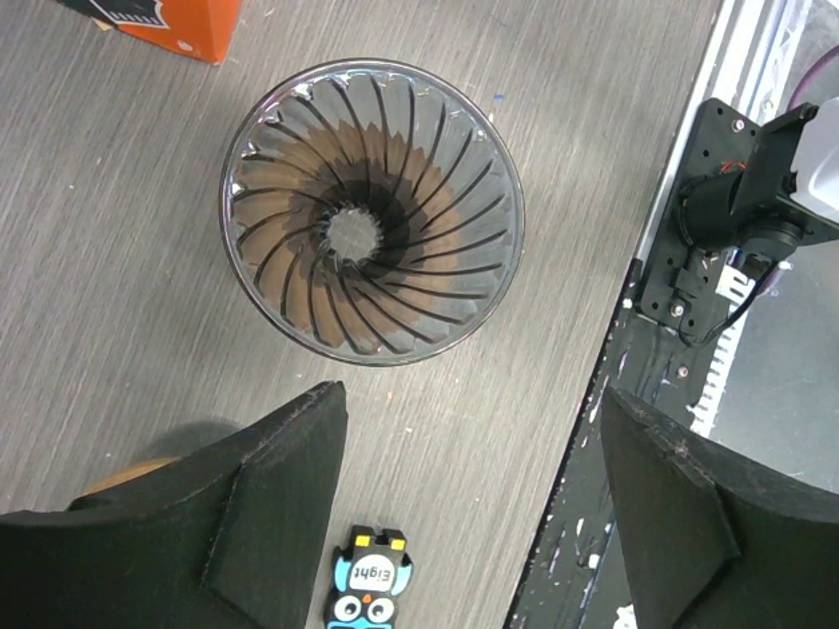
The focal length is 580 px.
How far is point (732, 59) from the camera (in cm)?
50.9
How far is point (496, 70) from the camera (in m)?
0.433
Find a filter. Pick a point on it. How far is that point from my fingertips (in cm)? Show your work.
Where the fingertips would meet: pixel (471, 393), depth ≈ 14.9 cm
Filter: pixel (373, 210), depth ≈ 27.2 cm
Forward = object depth − fingertip depth = 27.2 − 14.9 = 12.3 cm
Right of the fingertips ≈ -4.8 cm
Down from the fingertips ≈ -7.1 cm
Total distance = √(forward² + right² + down²) = √(12.3² + (-4.8)² + (-7.1)²) = 15.0 cm
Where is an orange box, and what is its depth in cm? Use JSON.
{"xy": [195, 34], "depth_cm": 32.7}
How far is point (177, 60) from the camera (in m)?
0.359
